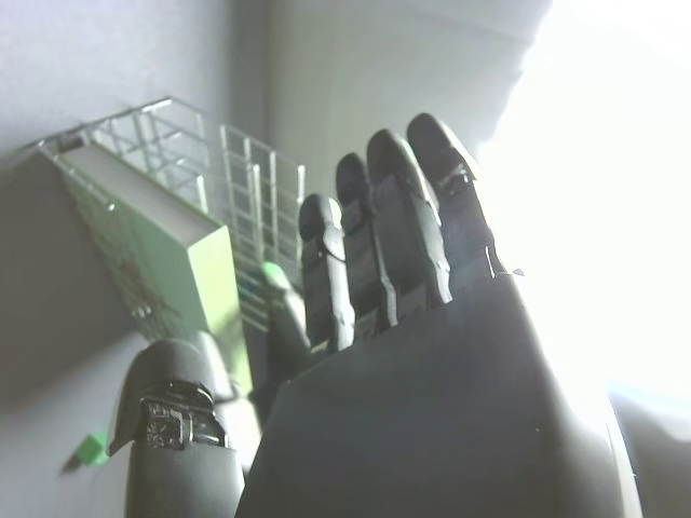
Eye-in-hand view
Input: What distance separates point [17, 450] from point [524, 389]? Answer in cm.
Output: ~49.2cm
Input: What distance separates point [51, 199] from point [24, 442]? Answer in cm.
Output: ~25.9cm
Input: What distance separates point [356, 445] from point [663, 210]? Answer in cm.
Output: ~46.6cm
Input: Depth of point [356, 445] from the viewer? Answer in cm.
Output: Roughly 7.3cm.
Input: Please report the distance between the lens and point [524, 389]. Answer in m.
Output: Maybe 0.058m.
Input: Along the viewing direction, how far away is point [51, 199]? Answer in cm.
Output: Its depth is about 26.5cm.
